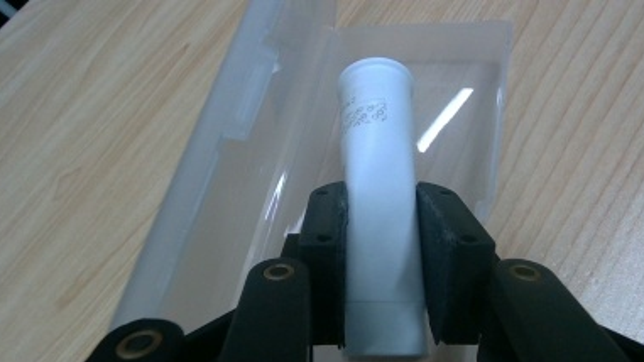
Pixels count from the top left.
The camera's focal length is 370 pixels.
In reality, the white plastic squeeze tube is 1.8 cm wide.
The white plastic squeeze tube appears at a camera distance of 8.8 cm.
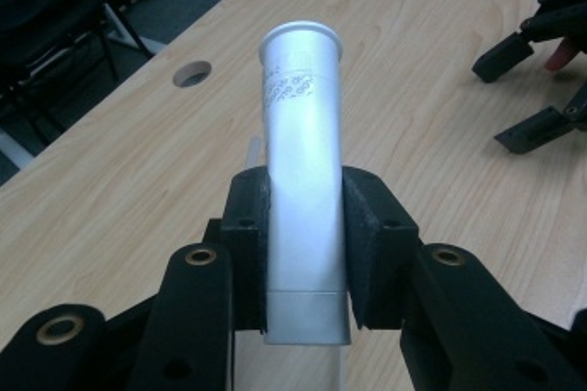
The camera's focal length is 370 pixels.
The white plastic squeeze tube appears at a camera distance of 9.0 cm.
